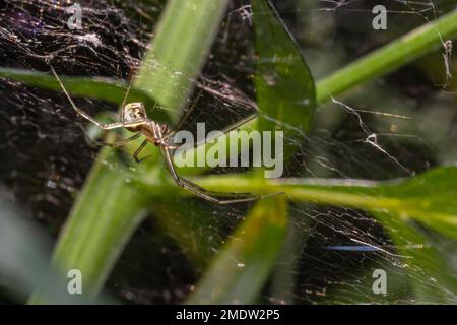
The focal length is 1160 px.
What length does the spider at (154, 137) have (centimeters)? 2.4 centimeters
